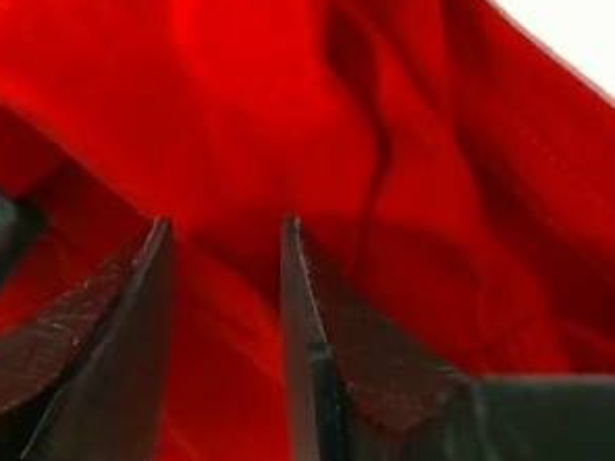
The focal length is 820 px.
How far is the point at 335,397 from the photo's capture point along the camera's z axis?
7.6cm

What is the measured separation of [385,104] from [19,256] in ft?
0.277

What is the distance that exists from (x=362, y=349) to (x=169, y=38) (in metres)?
0.093

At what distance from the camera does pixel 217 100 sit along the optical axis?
156mm

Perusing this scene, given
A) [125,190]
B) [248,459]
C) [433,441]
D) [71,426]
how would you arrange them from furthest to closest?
[248,459] → [125,190] → [71,426] → [433,441]

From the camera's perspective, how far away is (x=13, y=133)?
0.184 meters

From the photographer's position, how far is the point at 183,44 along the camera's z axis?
15.9 centimetres

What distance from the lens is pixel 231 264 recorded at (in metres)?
0.162

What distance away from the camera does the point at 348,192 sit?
146mm

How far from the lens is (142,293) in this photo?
0.113m

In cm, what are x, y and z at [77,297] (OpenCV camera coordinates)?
(-3.0, 0.9, 10.5)

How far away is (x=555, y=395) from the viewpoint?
35 millimetres

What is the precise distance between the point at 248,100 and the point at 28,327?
70 millimetres

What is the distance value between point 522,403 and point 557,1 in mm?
111

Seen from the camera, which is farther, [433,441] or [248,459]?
[248,459]

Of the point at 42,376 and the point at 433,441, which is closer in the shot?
the point at 433,441

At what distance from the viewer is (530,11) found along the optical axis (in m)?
0.135

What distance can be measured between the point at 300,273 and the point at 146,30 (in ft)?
0.234

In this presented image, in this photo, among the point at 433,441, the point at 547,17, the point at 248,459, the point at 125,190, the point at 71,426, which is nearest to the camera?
the point at 433,441

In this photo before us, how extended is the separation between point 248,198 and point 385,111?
0.033 m

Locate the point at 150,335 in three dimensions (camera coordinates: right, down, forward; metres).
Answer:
(-0.024, 0.016, 0.124)

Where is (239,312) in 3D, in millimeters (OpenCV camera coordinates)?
(-14, 17, 172)
